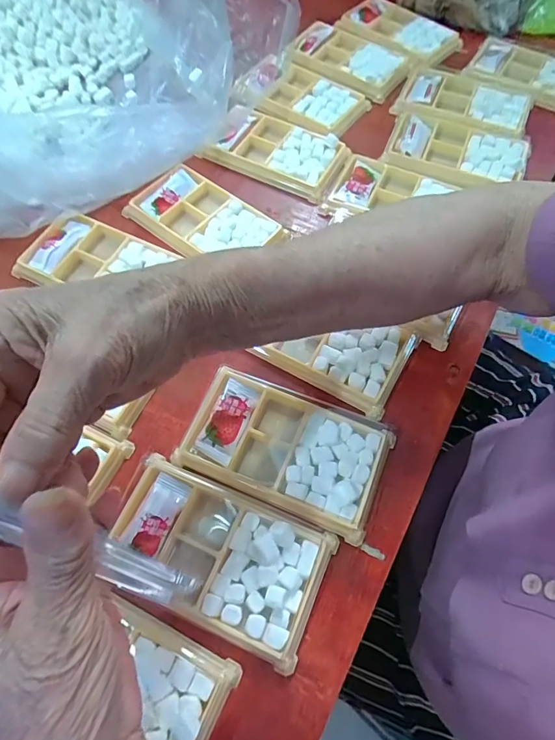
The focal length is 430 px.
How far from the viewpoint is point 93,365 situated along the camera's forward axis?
0.505 ft

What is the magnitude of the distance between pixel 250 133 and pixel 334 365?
0.262 meters

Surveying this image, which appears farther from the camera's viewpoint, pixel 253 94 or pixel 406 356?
pixel 253 94

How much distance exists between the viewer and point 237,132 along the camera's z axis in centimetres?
43.3

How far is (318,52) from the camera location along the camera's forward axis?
49.2 centimetres

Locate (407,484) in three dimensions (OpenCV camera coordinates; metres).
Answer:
(0.090, 0.080, 0.302)

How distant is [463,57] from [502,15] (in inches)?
2.15

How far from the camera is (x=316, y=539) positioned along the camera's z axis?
0.274 meters

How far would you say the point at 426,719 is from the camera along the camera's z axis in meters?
0.392

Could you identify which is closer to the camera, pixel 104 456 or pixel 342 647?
pixel 342 647

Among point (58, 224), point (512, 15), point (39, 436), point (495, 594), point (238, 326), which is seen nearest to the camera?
point (39, 436)

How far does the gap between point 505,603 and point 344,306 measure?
21.7 cm

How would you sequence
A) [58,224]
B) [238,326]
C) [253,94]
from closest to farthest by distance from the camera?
[238,326] → [58,224] → [253,94]

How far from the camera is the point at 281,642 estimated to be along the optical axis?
0.814ft

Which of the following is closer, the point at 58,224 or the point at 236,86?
the point at 58,224

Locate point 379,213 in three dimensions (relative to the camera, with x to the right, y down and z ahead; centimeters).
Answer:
(5.7, -8.8, 24.5)

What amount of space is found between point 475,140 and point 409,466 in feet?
1.121

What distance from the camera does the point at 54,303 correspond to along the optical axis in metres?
0.165

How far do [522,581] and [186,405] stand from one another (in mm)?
255

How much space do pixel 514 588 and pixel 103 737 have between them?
9.87 inches

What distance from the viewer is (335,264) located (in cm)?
22.2

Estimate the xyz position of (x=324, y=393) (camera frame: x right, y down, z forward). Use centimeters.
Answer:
(3.6, 1.7, 32.7)

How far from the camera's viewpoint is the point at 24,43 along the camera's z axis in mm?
466
